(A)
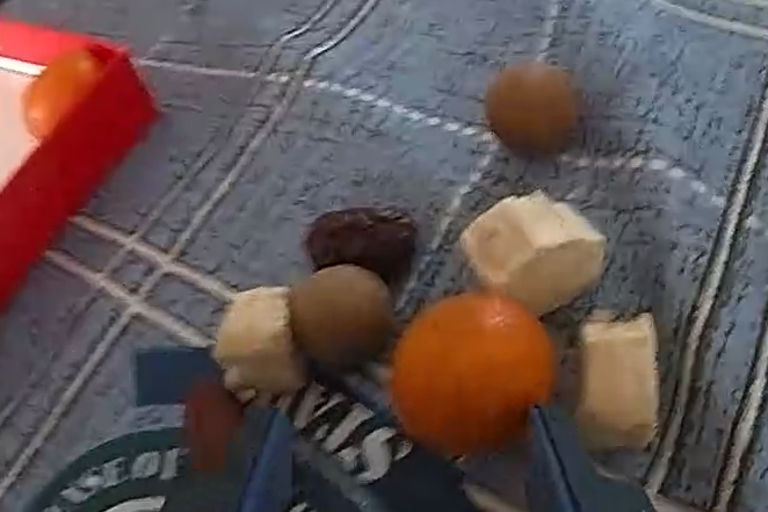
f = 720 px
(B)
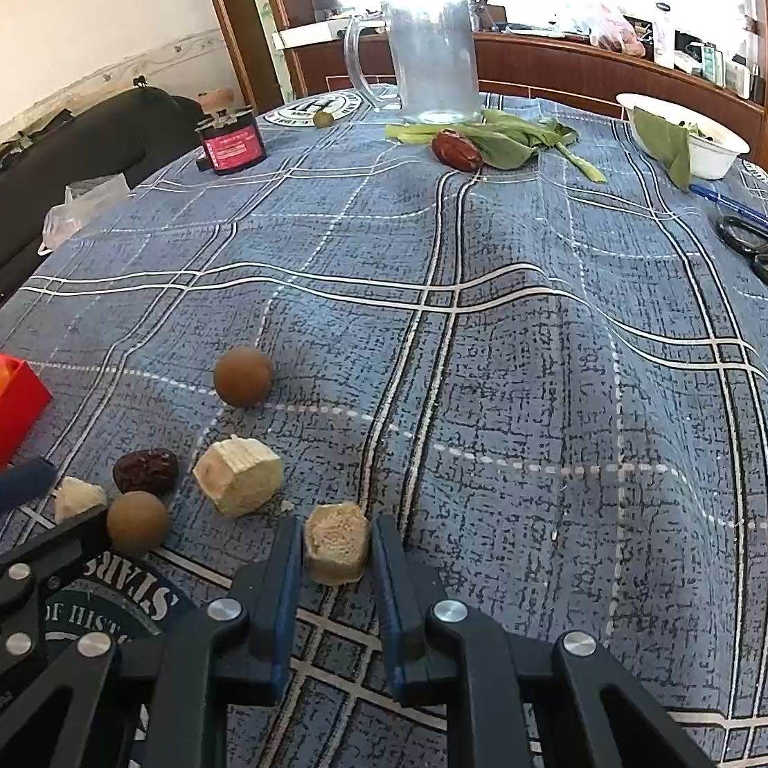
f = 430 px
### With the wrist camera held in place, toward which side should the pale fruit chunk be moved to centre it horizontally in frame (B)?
right

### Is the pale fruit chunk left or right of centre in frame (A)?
right

